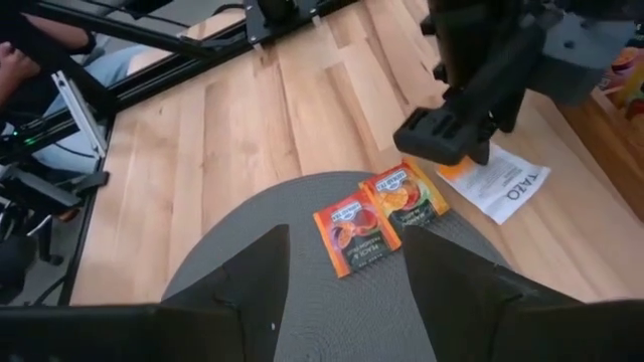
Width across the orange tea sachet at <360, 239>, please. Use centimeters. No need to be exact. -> 6 centimeters.
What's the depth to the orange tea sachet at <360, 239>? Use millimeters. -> 312 millimeters.
